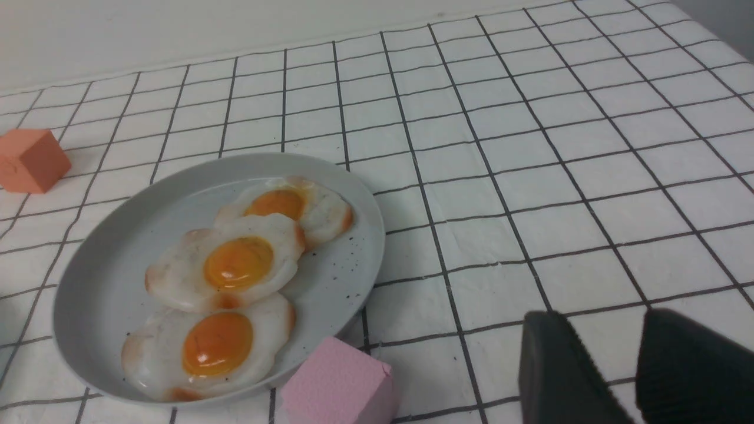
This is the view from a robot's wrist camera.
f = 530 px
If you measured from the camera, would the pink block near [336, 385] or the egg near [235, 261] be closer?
The pink block.

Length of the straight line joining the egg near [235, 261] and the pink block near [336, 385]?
11.1 centimeters.

